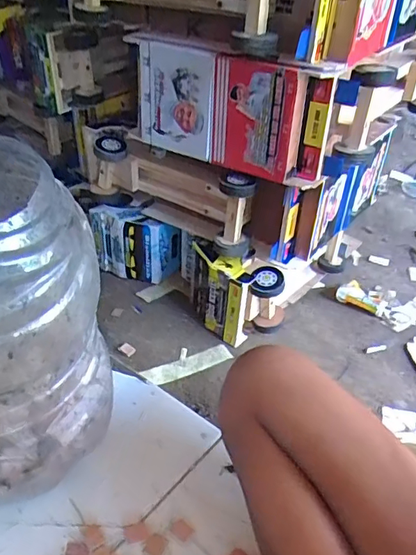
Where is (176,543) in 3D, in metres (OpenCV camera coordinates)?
(-0.032, 0.279, 0.500)

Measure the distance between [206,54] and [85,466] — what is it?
0.587 metres

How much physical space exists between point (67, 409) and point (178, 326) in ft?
1.541

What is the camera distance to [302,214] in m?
0.860

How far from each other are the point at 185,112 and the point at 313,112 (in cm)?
20.2

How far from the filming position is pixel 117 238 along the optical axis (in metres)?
1.013

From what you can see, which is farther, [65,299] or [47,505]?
[47,505]

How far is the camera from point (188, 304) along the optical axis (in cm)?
100.5

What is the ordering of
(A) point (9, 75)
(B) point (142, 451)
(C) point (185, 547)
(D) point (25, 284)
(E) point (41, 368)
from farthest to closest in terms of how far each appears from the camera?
(A) point (9, 75), (B) point (142, 451), (C) point (185, 547), (E) point (41, 368), (D) point (25, 284)

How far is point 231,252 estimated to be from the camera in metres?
0.868

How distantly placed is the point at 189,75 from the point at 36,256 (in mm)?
497

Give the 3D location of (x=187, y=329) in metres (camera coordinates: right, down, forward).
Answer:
(-0.039, 0.101, 0.941)

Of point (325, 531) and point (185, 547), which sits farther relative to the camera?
point (185, 547)

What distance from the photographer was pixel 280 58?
0.691 m

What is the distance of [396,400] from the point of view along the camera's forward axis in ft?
2.731

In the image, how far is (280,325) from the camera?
0.951 metres

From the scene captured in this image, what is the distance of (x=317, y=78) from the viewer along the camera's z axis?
675 mm

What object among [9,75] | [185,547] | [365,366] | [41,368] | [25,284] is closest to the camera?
[25,284]

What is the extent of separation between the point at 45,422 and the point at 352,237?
949mm

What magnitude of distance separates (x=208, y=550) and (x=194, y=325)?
496 mm

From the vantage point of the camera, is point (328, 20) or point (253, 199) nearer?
point (328, 20)

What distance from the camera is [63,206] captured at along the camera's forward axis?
1.382 feet

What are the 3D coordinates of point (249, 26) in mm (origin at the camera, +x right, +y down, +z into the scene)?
(52, -319, 678)
